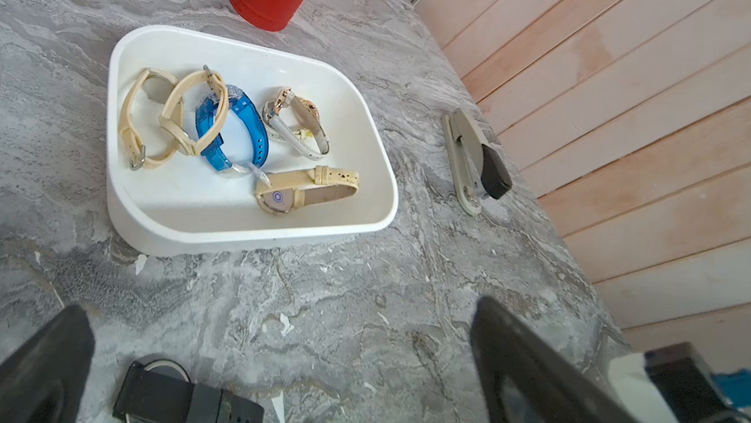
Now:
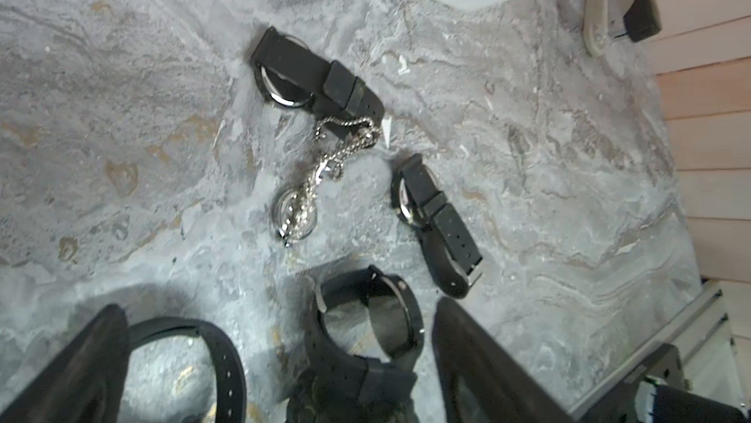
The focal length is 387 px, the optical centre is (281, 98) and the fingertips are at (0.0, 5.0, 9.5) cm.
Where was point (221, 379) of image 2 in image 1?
out of view
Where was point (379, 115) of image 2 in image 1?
[257, 418]
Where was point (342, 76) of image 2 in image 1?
[207, 396]
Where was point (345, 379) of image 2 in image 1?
out of view
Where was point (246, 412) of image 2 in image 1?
out of view
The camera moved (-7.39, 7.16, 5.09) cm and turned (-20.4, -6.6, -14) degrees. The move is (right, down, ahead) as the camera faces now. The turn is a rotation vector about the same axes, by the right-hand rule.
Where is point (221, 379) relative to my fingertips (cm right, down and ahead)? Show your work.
In image 1: out of view, so can't triangulate
Depth by eye ≈ 17.6 cm
Right of the camera ≈ -2.7 cm
Down from the camera ≈ 12.0 cm
From the fingertips = (right, down, depth) − fingertips = (-2.7, 12.0, 17.6) − (0.0, 5.0, 9.5) = (-2.7, 7.0, 8.1) cm
Would the fingertips close on that exact spot? no
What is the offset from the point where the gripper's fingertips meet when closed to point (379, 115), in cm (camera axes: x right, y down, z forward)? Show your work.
In image 1: (257, 418)
Lens distortion: small
With the camera's turn undone = (257, 418) rotated by (20.4, 6.6, 14) degrees = (255, 225)
Disparity in x = 255 − 379 = -124 px
Pixels from centre = 255 − 281 = -26 px
Depth = (focal length × move right − pixels from centre × move ahead) / disparity = (387 × (-7.39) − (-26) × 5.09) / (-124) = (-2859.93 − (-132.34)) / (-124) = -2727.59 / (-124) = 22.0 cm
Right of the camera = (x − centre x) × depth / focal length = (379 − 281) × 22.0 / 387 = 5.6 cm
Down from the camera = (y − centre y) × depth / focal length = (115 − 98) × 22.0 / 387 = 1.0 cm
From the fingertips = (right, down, depth) − fingertips = (5.6, 1.0, 22.0) − (0.0, 5.0, 9.5) = (5.6, -4.0, 12.5) cm
Would the fingertips close on that exact spot? no
